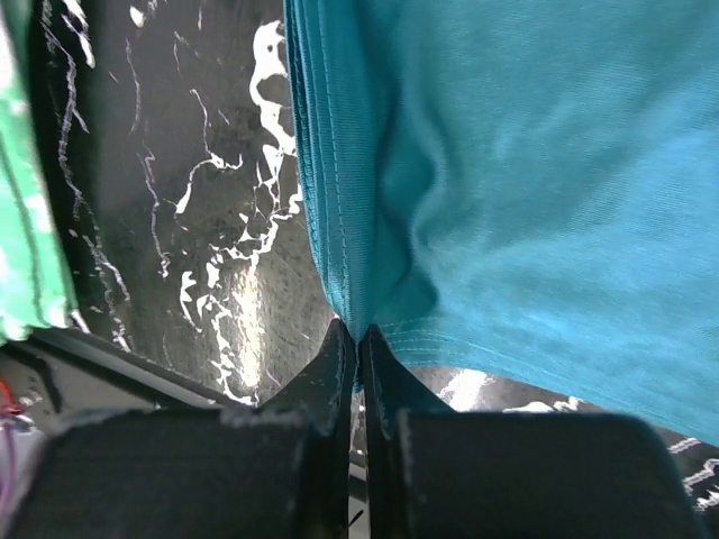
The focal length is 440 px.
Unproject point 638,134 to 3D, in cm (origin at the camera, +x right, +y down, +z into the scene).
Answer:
(7.6, -3.9, 12.1)

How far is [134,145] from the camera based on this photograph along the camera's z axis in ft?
0.634

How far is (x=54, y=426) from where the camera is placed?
37.2 cm

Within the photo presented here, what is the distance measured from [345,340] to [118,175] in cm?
15.3

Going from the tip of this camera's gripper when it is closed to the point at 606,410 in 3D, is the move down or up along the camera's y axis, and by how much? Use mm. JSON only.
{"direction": "down", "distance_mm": 33}

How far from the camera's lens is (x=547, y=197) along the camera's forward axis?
138 millimetres

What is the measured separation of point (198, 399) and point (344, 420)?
242 mm

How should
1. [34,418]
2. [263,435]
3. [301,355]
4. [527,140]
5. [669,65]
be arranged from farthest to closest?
[34,418]
[301,355]
[527,140]
[669,65]
[263,435]

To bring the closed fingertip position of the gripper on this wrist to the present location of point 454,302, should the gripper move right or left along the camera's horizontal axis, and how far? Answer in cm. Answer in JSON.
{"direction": "right", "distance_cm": 3.6}

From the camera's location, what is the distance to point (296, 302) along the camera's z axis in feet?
0.670

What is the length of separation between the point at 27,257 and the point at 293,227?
0.157 m

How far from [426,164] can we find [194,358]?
185mm

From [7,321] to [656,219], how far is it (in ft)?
1.201

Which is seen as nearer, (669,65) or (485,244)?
(669,65)

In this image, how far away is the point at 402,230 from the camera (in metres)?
0.159

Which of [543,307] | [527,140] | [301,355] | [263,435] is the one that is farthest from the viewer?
[301,355]

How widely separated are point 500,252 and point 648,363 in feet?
0.213

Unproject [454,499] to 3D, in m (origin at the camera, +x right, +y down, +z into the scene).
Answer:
(0.006, 0.016, 0.030)

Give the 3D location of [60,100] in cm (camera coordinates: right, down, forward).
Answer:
(-13.7, -7.9, 19.6)

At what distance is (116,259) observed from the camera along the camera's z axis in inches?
9.42

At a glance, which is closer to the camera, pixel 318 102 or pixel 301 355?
pixel 318 102

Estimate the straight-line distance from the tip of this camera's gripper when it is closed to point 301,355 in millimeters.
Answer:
81

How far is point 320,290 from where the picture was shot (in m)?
0.195

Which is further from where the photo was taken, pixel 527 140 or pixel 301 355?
pixel 301 355

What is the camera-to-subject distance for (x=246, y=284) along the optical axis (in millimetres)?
211

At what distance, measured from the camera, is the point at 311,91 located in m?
0.132

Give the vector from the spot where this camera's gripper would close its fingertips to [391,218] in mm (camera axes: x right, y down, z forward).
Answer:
(12, -39, 8)
